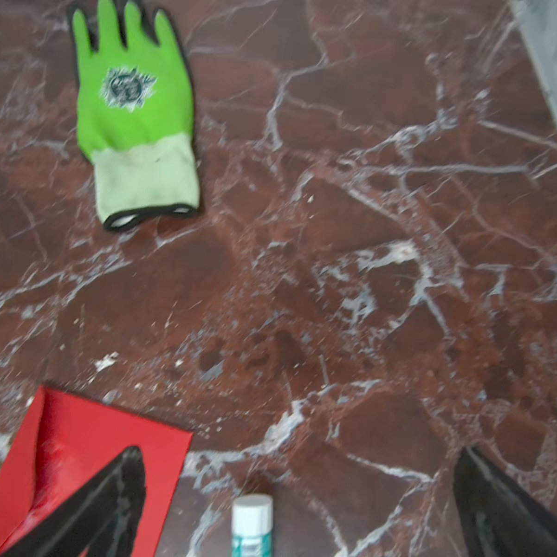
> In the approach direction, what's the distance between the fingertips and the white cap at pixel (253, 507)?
Around 1.8in
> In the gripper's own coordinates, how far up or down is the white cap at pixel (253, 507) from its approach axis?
4.1in down
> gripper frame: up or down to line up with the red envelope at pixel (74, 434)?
Down
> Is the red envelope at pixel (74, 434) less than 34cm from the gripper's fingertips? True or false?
True
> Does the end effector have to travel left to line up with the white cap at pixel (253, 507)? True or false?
True
